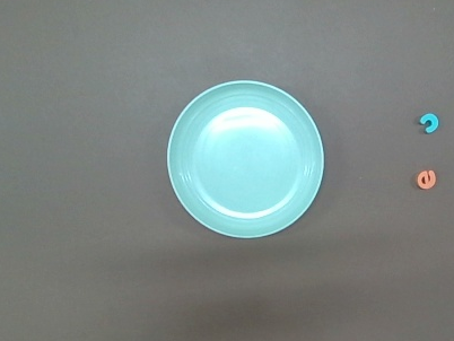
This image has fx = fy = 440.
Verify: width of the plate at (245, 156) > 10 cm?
Yes
